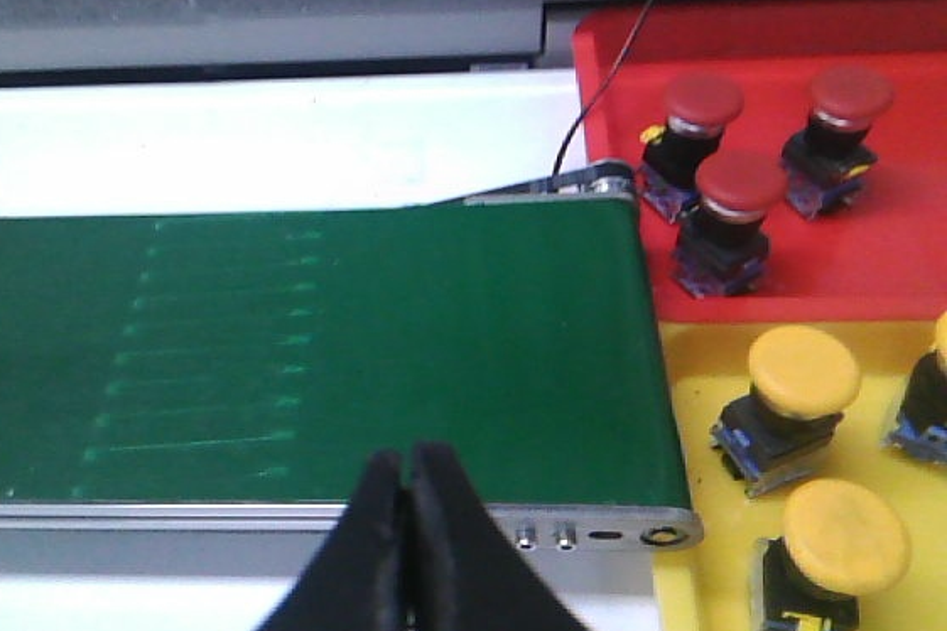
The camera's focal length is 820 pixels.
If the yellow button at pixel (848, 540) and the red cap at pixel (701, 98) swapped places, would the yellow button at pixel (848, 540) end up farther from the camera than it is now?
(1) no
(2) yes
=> 2
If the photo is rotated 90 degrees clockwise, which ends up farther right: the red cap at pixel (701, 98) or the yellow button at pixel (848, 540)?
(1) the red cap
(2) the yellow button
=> 1
